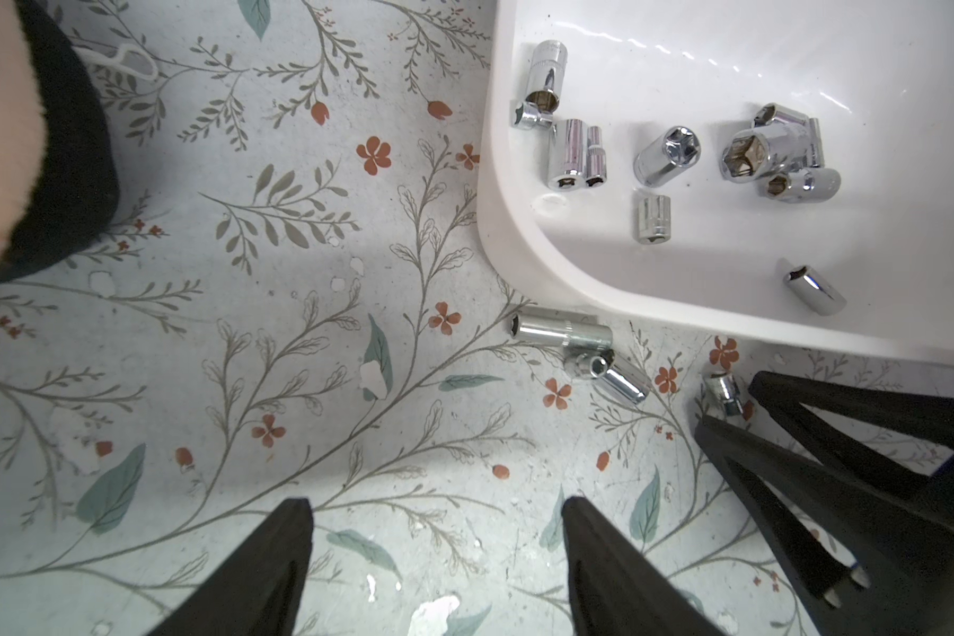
<question>Right or left: which way to slide the gripper toward the plush doll?</question>
<answer>For the plush doll, it's left.</answer>
<question>Which way, up or down in its own camera frame, should the end effector shift to point directly at the plush doll?</question>
<answer>Up, in the camera frame.</answer>
<question>Measured only along the gripper's pointing direction, how far away from the fingertips is the plush doll? In centimeters, please.</question>
<answer>Approx. 4.0 centimeters.</answer>
